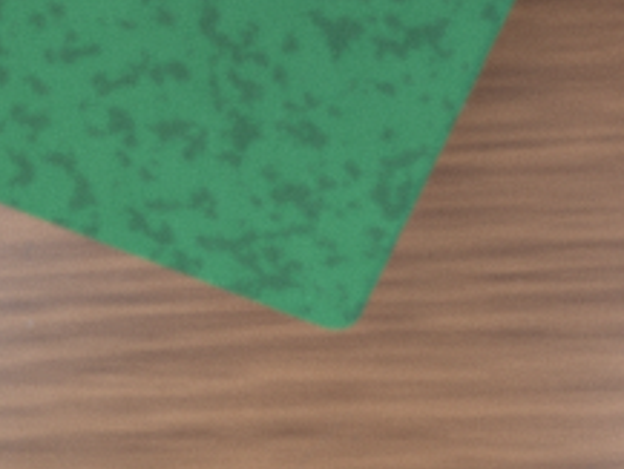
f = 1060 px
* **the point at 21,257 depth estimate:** 17.1 cm
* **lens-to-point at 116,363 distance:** 18.0 cm
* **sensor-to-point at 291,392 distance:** 17.6 cm
